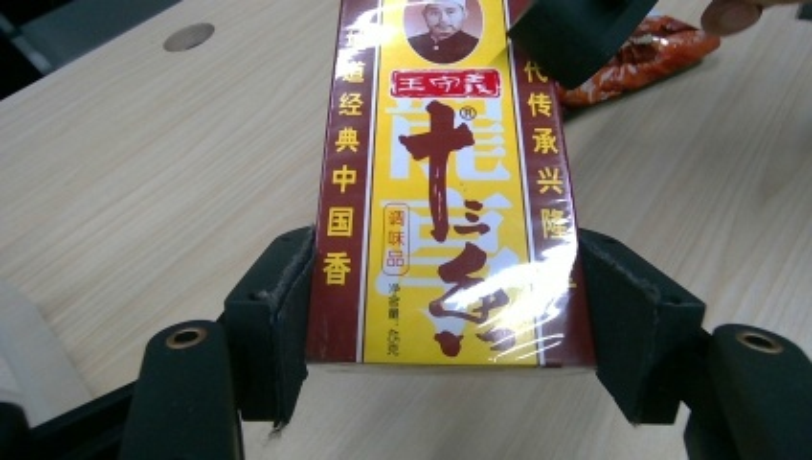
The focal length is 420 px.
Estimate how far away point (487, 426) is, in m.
0.155
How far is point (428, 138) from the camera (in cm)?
9.8
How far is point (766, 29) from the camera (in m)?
0.260
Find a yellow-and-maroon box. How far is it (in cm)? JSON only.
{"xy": [449, 282], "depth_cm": 8.6}
